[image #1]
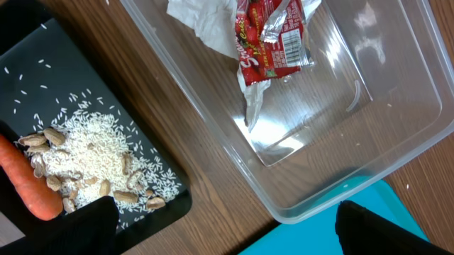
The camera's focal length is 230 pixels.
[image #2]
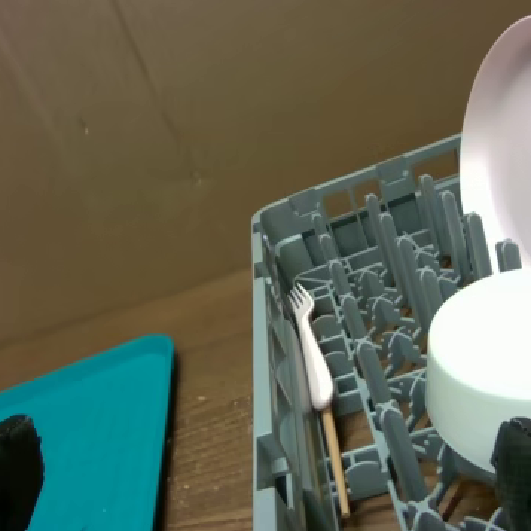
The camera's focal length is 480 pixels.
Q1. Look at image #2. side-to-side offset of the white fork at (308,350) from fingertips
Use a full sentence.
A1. Measured left/right from the fingertips, the white fork at (308,350) sits 30 mm to the right.

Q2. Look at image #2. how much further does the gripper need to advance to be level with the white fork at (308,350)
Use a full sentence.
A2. For the fingertips to be even with the white fork at (308,350), the arm must advance 239 mm.

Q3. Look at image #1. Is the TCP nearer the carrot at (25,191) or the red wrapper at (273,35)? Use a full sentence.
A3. Given the carrot at (25,191) and the red wrapper at (273,35), the closer one to the gripper is the red wrapper.

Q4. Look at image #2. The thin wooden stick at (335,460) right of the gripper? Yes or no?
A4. Yes

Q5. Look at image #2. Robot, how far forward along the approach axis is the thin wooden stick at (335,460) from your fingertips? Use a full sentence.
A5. Looking down the gripper's axis, the fingertips are behind the thin wooden stick at (335,460) by 146 mm.

